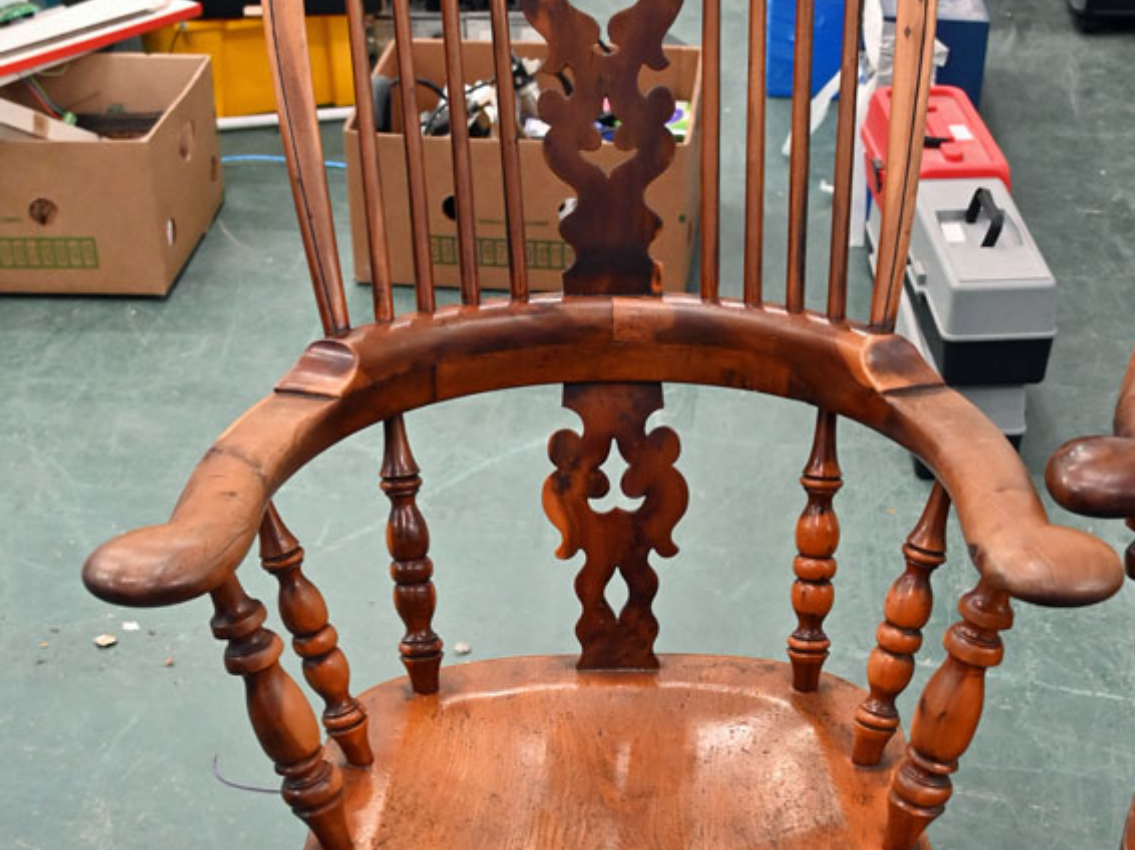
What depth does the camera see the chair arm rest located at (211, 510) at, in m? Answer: I'd estimate 1.761 m.
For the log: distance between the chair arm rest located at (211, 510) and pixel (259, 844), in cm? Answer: Roughly 72.9 cm in a straight line.
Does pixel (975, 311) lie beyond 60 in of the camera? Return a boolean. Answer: True
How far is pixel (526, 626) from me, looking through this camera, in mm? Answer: I'd estimate 2686 mm.
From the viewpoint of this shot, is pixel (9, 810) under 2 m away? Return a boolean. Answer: False
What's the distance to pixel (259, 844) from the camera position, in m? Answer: Roughly 2.436 m from the viewpoint.
